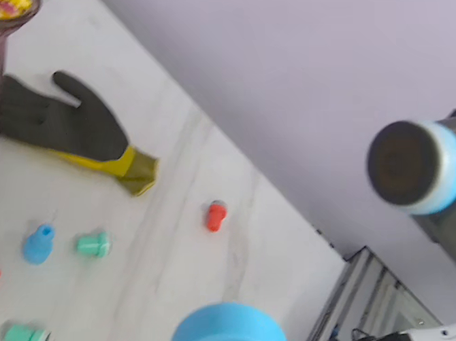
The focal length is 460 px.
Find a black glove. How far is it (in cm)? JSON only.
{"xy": [77, 131], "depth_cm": 60.0}
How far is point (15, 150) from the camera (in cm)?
55.2
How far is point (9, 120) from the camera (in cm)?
54.5
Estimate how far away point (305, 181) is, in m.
0.820
